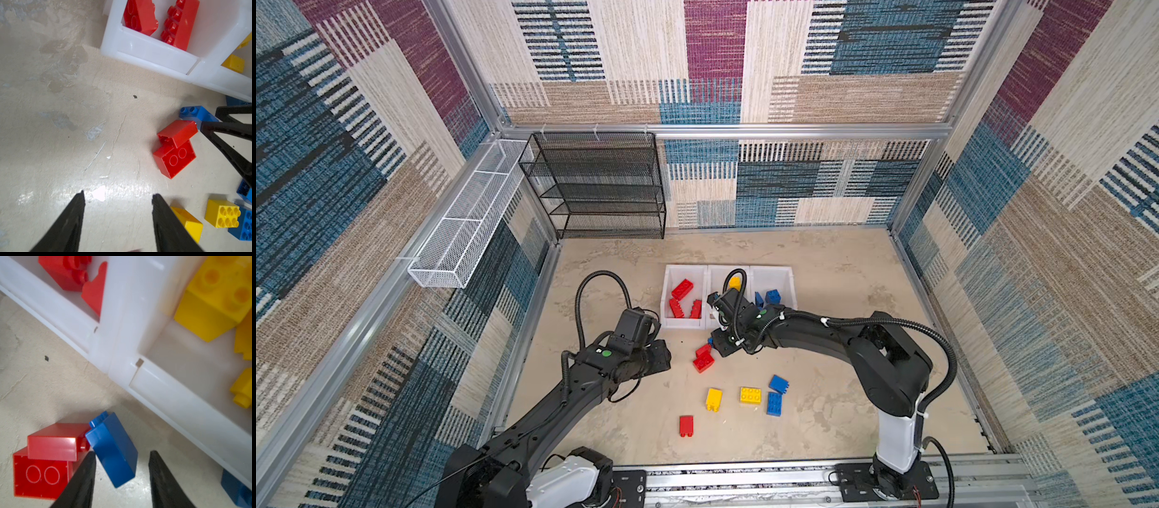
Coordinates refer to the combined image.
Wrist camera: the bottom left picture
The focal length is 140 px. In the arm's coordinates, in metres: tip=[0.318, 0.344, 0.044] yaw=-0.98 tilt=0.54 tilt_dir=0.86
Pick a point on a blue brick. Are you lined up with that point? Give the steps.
Blue brick: at (114, 452)
Where the gripper would land: (121, 461)
Offset right in the picture: about -0.004 m
Offset up in the picture: about 0.006 m
Picture right, in the arm's axes = (cos(yaw), sin(yaw)) = (cos(-0.98), sin(-0.98)) = (0.557, -0.830)
Picture up, in the arm's axes = (-sin(yaw), cos(yaw)) = (0.830, 0.557)
Move = offset right * picture right + offset up * picture up = -0.004 * (0.557, -0.830) + 0.006 * (0.830, 0.557) = (0.003, 0.007) m
New position = tip + move = (0.318, 0.344) + (0.003, 0.007) = (0.321, 0.351) m
Distance to move = sqrt(0.003^2 + 0.007^2) = 0.008 m
Lined up (within 0.02 m)? 0.008 < 0.02, so yes
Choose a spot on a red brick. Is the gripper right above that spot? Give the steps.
Red brick: at (54, 441)
Where the gripper would land: (121, 461)
Offset right in the picture: about -0.047 m
Offset up in the picture: about 0.010 m
Picture right, in the arm's axes = (cos(yaw), sin(yaw)) = (cos(-0.98), sin(-0.98)) = (0.557, -0.830)
Picture up, in the arm's axes = (-sin(yaw), cos(yaw)) = (0.830, 0.557)
Move = offset right * picture right + offset up * picture up = -0.047 * (0.557, -0.830) + 0.010 * (0.830, 0.557) = (-0.018, 0.045) m
New position = tip + move = (0.318, 0.344) + (-0.018, 0.045) = (0.300, 0.389) m
Distance to move = sqrt((-0.018)^2 + 0.045^2) = 0.048 m
Lined up (within 0.02 m)? 0.048 >= 0.02, so no
